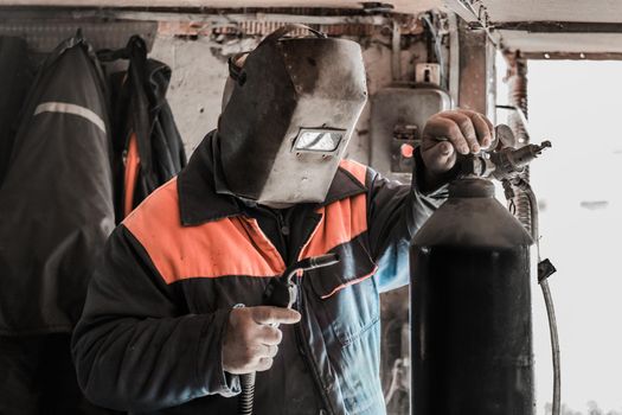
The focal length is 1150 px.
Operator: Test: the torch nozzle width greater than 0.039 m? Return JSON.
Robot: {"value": false}
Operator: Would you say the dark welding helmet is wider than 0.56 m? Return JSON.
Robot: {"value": false}
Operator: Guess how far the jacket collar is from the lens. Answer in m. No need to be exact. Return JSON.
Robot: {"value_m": 2.3}
